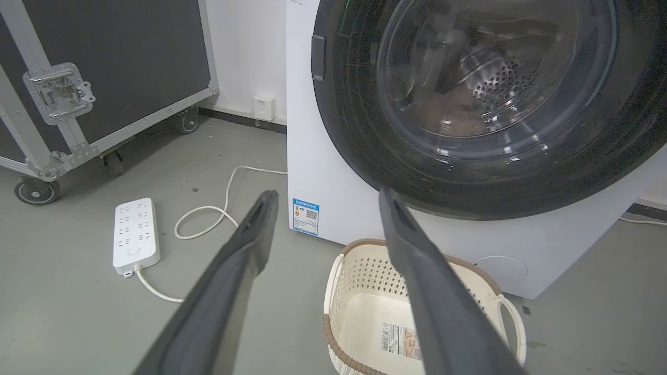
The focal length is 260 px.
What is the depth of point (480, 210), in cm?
43.4
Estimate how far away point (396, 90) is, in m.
0.44
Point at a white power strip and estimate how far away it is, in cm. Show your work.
Pixel: (135, 238)
Endpoints: (113, 240), (155, 235)
Apparent size = √((155 - 113)² + (240 - 235)²) = 42 px
Physical size ≈ 10.4 cm
Depth = focal length × physical size / apparent size = 260 × 10.4 / 42 = 64.4 cm
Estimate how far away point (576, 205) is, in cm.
42.4
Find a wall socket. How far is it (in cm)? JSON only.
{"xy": [264, 102], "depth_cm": 114.6}
